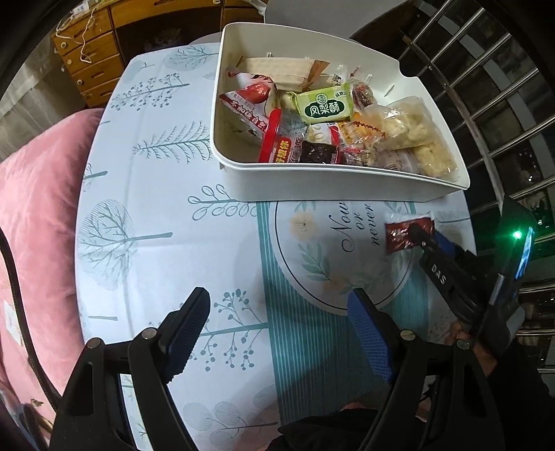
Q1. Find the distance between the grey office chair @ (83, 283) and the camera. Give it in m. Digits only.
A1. no grey office chair visible

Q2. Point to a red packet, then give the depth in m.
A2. (404, 234), 0.233 m

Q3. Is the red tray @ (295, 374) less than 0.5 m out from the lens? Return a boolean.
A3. red tray not visible

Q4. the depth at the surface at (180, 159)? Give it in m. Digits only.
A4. 0.214

